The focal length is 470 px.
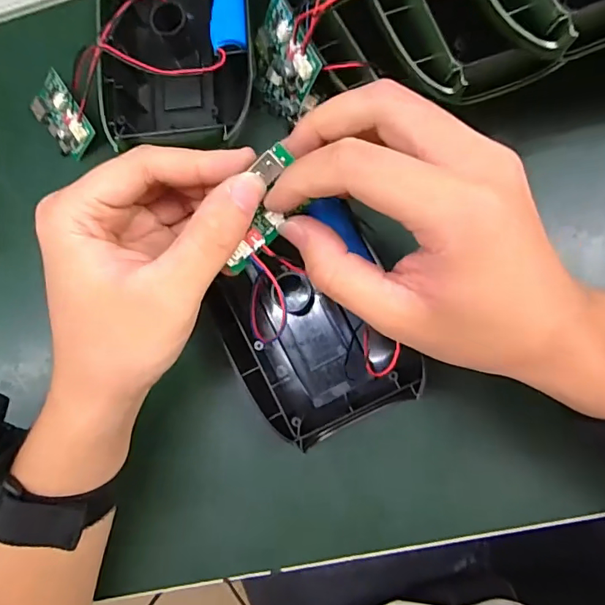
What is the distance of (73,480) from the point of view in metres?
0.206

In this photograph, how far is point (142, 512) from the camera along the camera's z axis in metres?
0.281

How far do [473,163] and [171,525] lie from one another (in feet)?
0.859

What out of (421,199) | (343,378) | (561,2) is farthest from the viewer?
(343,378)

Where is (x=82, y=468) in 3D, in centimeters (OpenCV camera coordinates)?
(-10.0, 7.4, 20.6)

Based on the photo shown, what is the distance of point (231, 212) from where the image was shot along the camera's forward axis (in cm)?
18.1

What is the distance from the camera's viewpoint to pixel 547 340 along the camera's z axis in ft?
0.621

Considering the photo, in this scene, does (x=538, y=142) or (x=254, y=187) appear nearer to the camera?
(x=254, y=187)

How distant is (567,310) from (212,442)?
21.2 cm

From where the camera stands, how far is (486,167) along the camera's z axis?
0.166 meters

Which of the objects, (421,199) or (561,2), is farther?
(561,2)

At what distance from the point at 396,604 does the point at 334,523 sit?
13.7cm

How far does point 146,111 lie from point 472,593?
432mm

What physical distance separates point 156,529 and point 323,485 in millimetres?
106

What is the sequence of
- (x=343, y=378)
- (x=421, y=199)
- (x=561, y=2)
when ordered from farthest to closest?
(x=343, y=378) → (x=561, y=2) → (x=421, y=199)

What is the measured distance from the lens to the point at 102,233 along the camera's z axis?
0.188 metres

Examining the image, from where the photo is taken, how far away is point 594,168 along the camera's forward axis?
279 mm

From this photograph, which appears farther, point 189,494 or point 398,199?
point 189,494

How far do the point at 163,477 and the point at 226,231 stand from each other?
0.600ft

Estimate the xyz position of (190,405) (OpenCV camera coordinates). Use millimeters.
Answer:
(-73, 65, 294)

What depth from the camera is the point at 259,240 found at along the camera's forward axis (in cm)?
20.5

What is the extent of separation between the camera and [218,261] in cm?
18.2

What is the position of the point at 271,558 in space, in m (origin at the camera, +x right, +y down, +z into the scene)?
(-0.021, 0.159, 0.294)
